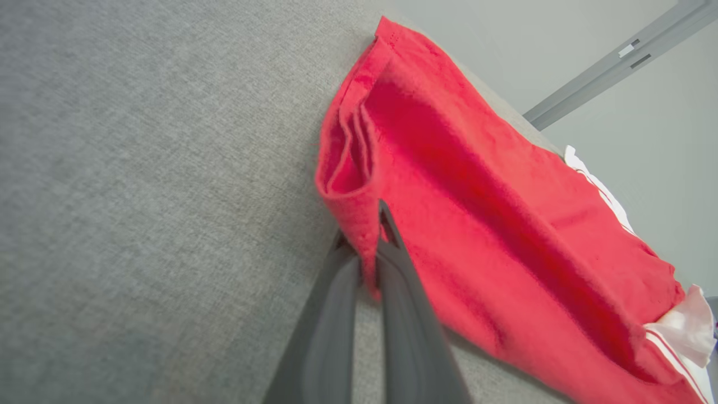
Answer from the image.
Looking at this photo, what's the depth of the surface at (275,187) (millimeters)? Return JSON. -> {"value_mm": 119}
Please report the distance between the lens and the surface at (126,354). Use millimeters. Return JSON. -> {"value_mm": 77}
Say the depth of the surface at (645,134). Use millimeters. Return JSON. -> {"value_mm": 589}
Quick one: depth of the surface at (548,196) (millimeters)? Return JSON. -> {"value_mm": 217}
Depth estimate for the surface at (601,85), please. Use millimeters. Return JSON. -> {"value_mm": 556}
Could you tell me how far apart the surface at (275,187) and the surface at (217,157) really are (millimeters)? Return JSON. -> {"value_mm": 26}
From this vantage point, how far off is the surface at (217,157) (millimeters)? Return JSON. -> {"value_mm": 112}
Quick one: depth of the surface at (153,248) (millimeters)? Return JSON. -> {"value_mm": 90}
